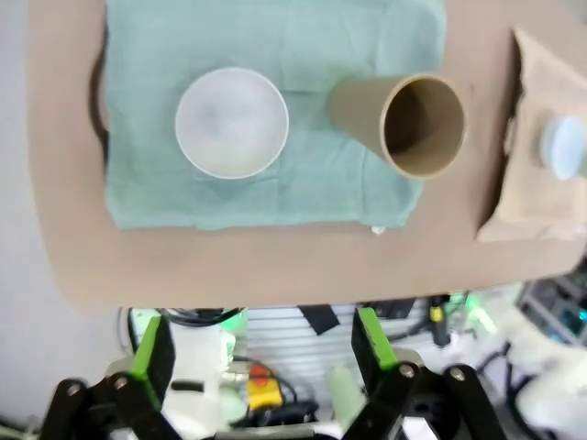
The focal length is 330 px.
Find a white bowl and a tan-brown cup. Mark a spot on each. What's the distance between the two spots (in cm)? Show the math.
White bowl: at (231, 116), depth ≈ 34.0 cm
Tan-brown cup: at (406, 118), depth ≈ 33.3 cm
Offset across the image ≈ 19.0 cm
Depth offset = 34.0 − 33.3 = 0.7 cm
Straight-line distance = √(offset across the image² + depth offset²) = √(19.0² + 0.7²) = 19.0 cm
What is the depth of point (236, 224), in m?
0.42
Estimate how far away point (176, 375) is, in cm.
50.7
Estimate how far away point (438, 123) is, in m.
0.29
